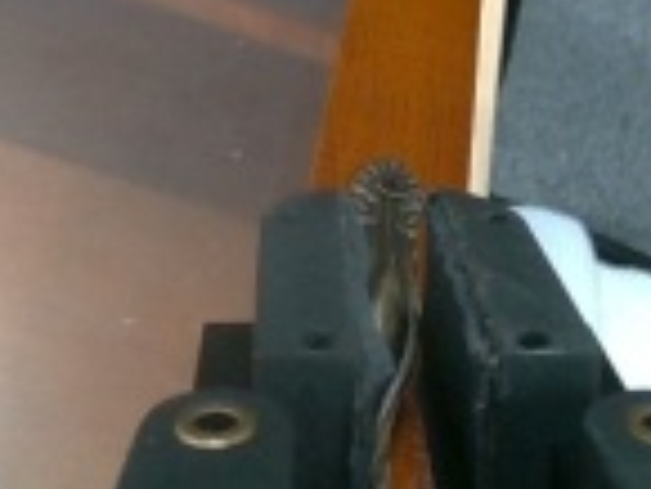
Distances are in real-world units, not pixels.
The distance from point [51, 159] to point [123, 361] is 45 millimeters.
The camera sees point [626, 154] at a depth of 1330 millimeters.
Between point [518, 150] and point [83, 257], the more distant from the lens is point [518, 150].
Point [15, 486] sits 157 millimeters from the camera.
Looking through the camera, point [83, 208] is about 187 millimeters away.
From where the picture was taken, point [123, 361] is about 174 millimeters away.
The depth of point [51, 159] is 191 millimeters.
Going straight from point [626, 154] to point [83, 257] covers 1241 millimeters.
